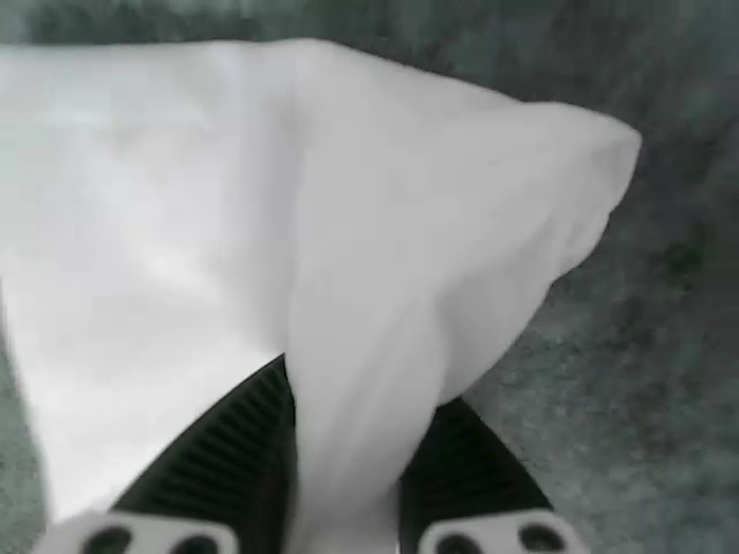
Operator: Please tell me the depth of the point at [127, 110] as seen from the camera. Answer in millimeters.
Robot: 128
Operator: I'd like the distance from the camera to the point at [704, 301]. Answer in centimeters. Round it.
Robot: 13
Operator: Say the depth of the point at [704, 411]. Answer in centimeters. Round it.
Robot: 13
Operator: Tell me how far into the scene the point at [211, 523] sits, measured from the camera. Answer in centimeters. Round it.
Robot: 8
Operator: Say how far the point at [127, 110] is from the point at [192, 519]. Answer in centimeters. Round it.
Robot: 10
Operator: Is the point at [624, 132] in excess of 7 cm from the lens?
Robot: yes
